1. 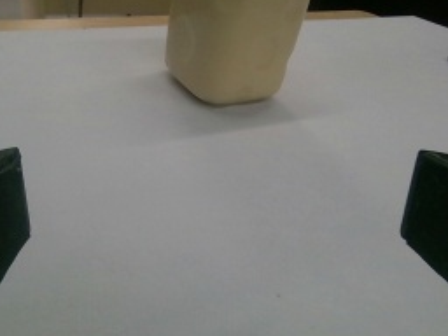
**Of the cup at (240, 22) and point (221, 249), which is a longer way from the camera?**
The cup at (240, 22)

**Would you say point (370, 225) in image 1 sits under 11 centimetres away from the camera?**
No

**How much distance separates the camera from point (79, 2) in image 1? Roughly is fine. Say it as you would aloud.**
One hundred forty centimetres

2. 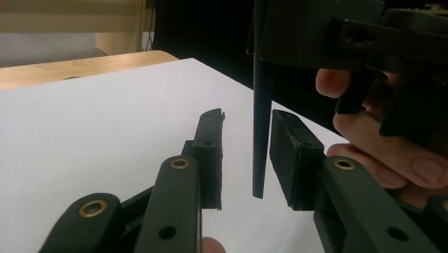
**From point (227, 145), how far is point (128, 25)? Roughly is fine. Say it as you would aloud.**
One hundred sixty centimetres

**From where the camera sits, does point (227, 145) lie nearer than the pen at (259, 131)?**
No

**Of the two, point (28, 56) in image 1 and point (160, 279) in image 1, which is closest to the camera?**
Point (160, 279) in image 1

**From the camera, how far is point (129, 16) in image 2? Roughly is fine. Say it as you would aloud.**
One hundred fifty-three centimetres

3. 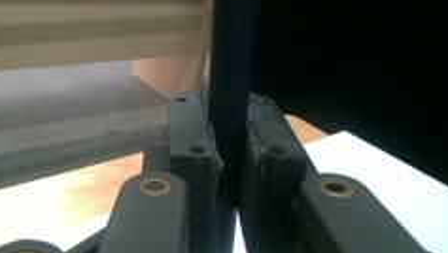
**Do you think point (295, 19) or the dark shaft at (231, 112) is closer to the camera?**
The dark shaft at (231, 112)

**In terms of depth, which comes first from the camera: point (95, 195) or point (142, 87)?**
Point (95, 195)

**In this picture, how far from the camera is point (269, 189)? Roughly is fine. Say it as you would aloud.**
Eight centimetres

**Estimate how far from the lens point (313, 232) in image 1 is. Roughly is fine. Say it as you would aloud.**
Twenty-one centimetres

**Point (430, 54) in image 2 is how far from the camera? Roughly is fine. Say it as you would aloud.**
Eight centimetres

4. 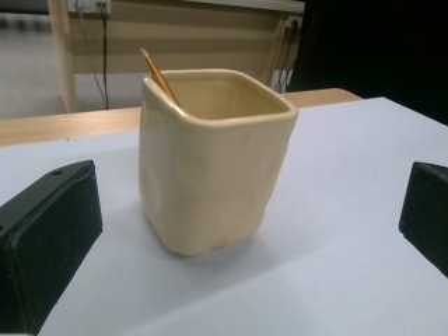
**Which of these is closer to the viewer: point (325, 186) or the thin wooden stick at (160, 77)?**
The thin wooden stick at (160, 77)

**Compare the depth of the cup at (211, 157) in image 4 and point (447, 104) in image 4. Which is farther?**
Point (447, 104) in image 4

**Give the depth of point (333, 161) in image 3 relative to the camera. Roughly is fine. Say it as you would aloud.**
Fifty-five centimetres

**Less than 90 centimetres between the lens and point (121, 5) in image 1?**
No

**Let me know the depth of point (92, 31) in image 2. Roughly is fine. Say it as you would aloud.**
One hundred forty-two centimetres

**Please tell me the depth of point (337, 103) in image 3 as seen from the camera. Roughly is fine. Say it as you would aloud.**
One hundred twenty-five centimetres

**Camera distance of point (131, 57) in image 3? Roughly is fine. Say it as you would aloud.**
One hundred sixty-nine centimetres

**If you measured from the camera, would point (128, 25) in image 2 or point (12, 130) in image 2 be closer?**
Point (12, 130) in image 2

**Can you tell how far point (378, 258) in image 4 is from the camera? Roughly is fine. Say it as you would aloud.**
Twenty-five centimetres

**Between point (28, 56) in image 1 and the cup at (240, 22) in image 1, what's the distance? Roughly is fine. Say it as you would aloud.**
Nineteen centimetres

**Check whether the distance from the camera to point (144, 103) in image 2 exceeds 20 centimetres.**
Yes

